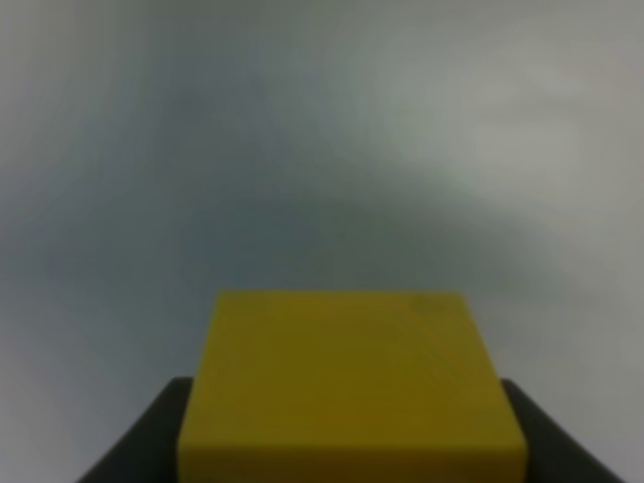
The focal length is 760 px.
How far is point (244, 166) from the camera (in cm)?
19.7
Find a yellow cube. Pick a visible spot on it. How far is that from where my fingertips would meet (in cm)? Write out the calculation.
Where the fingertips would meet: at (342, 407), depth ≈ 12.4 cm
Yellow cube: at (342, 404), depth ≈ 9.8 cm
Ahead = object depth - fingertip depth = 9.8 - 12.4 = -2.6 cm
Right of the fingertips ≈ -0.1 cm
Down from the fingertips ≈ -0.7 cm
Total distance = √(ahead² + right² + down²) = √((-2.6)² + (-0.1)² + (-0.7)²) = 2.7 cm
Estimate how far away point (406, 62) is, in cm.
18.9
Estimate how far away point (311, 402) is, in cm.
9.9
